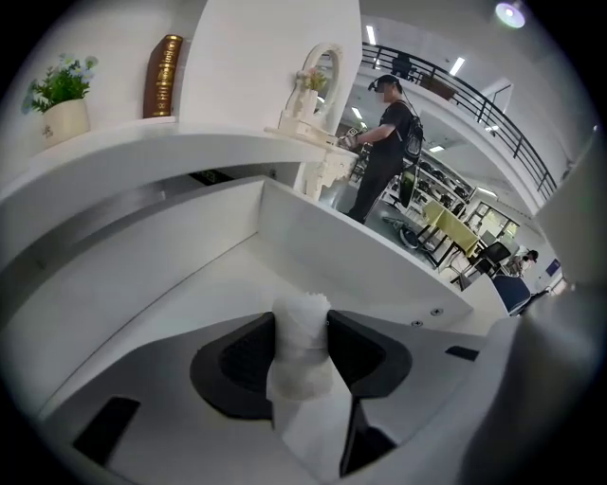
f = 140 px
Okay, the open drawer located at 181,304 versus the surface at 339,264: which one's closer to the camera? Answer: The open drawer located at 181,304.
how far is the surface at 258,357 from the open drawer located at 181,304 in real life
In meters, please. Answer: 0.091 meters.
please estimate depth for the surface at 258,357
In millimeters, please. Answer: 66 millimeters.
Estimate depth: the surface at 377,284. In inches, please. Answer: 5.4 inches.
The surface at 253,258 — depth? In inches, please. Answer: 6.4 inches.
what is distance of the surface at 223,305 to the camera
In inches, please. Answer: 4.6 inches.
